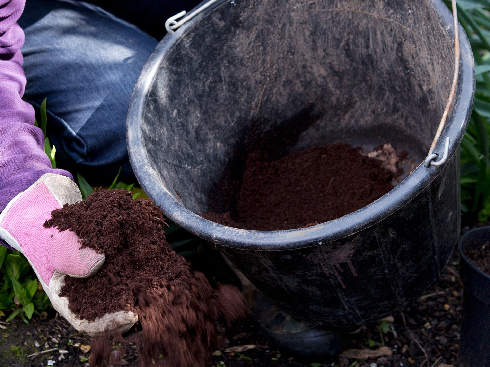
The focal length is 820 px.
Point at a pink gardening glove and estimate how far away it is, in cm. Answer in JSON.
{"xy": [54, 247], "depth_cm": 68.4}
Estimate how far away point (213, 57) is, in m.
0.896
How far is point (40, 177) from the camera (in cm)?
72.3
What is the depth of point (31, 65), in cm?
92.4
